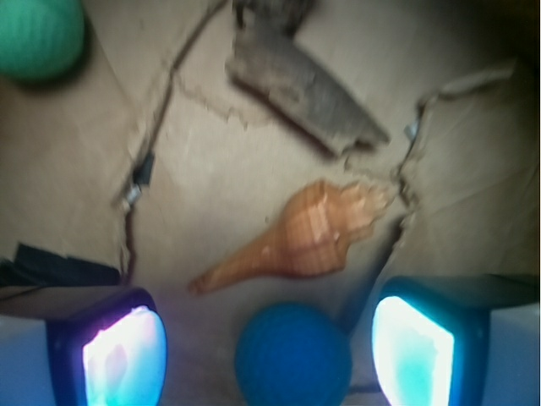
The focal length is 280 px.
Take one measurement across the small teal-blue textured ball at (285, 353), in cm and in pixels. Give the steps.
True size ≈ 3.9 cm
Opposite edges: (236, 353), (350, 353)
Size in pixels = 350 - 236 = 114 px
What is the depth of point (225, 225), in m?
0.115
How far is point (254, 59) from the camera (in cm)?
10.0
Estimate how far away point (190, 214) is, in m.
0.114
